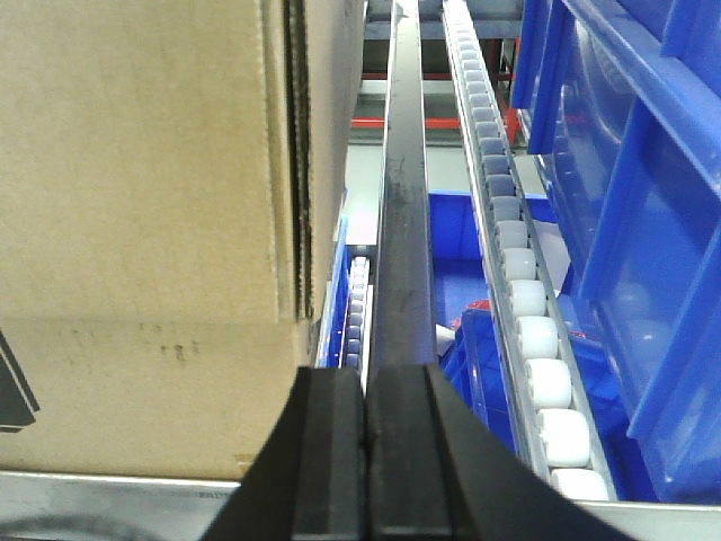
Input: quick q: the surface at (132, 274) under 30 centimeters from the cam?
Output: yes
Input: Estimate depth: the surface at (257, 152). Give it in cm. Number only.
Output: 16
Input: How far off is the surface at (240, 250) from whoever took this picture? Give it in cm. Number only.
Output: 17
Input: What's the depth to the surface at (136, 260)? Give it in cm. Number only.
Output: 18
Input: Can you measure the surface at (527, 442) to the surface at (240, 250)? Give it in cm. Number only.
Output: 22
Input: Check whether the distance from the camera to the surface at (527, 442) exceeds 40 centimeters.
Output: no
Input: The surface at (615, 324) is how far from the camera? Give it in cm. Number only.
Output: 34
